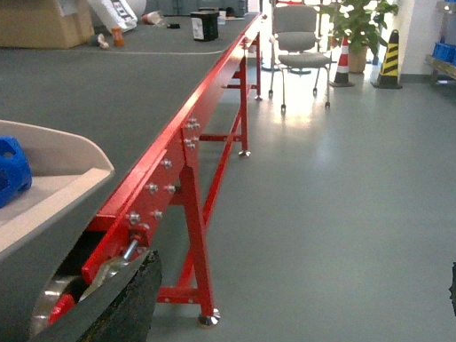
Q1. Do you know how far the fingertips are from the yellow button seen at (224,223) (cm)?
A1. No yellow button visible

Q2. Work out how far left or right the tray seen at (45,204) is from the claw. (in cm) Positive means left.
A2. 18.5

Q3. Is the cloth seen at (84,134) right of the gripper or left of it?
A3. Not in the image

